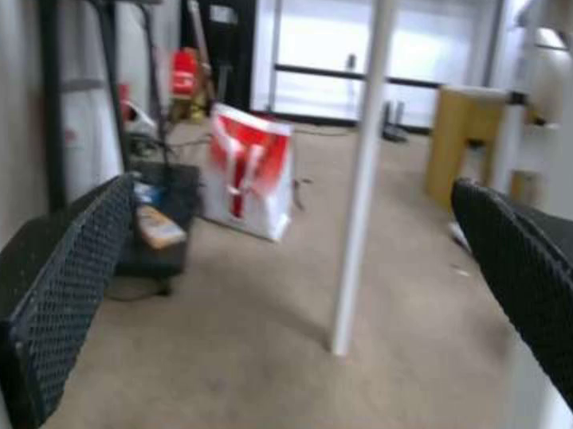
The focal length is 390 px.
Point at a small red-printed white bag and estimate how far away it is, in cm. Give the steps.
Position in the image: (247, 170)
Edges: (204, 166), (292, 179)
Span in pixels = sqrt((292 - 204)^2 + (179 - 166)^2) = 89 px
Physical span: about 31.3 cm
Depth = focal length * physical span / span in pixels = 390 * 31.3 / 89 = 137.2 cm
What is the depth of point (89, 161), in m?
1.084
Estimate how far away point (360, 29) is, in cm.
290.1
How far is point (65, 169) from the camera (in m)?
1.018
